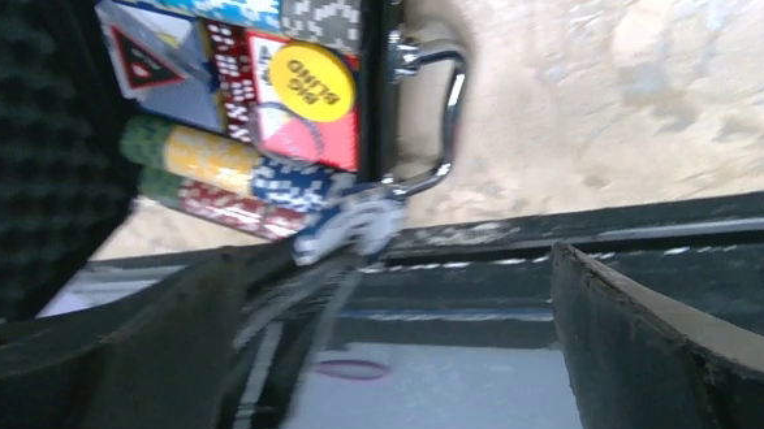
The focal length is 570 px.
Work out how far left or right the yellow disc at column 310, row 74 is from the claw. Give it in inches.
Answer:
left 2
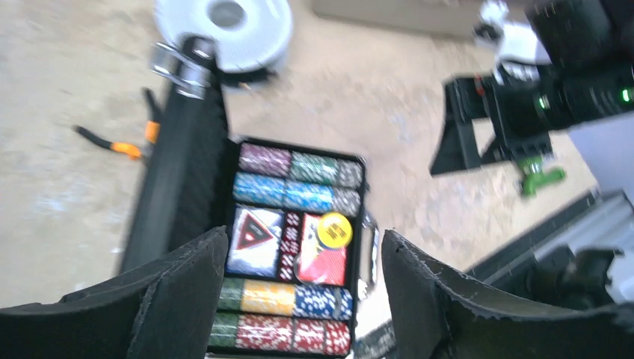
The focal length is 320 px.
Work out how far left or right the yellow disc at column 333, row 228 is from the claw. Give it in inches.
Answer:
right 1
